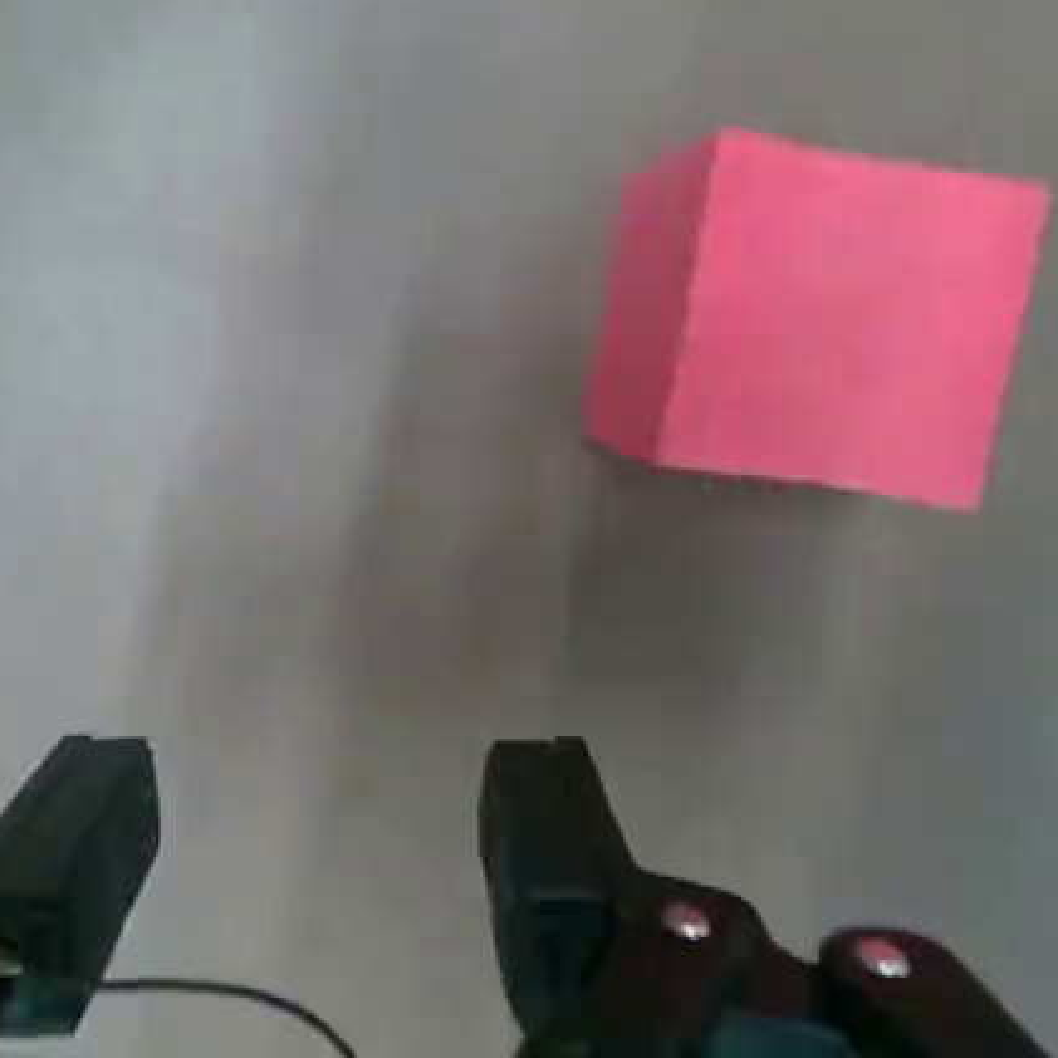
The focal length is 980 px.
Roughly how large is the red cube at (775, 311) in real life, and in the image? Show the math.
Physical size ≈ 7.7 cm
Edge pixels: (611, 282), (1012, 353)
Apparent size = √((1012 - 611)² + (353 - 282)²) = 407 px
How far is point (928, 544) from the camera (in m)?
0.239
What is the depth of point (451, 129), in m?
0.218
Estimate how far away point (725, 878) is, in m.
0.250
